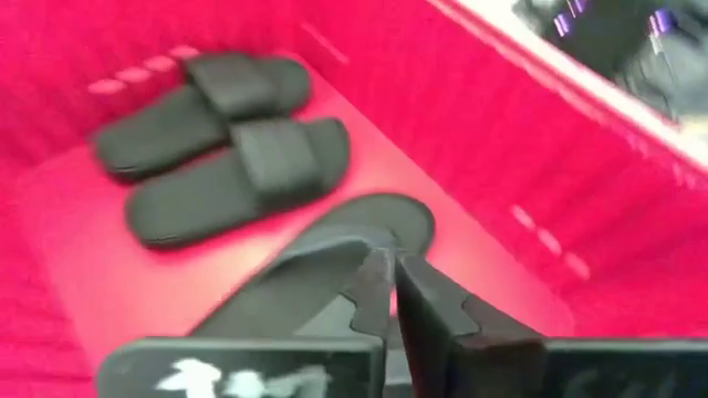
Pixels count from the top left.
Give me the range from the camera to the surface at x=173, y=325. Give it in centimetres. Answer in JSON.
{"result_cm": 33.7}

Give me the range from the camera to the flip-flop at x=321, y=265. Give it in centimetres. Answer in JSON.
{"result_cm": 35.0}

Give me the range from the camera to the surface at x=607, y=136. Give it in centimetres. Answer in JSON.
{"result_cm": 24.6}

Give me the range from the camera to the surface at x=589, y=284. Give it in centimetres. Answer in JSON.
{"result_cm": 33.1}

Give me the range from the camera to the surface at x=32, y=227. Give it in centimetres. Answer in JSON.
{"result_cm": 37.4}

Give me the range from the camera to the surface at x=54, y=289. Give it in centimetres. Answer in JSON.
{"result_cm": 34.4}

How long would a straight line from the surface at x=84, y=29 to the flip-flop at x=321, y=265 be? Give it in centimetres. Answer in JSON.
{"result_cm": 32.9}

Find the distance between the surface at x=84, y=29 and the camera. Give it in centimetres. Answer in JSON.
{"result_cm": 34.8}

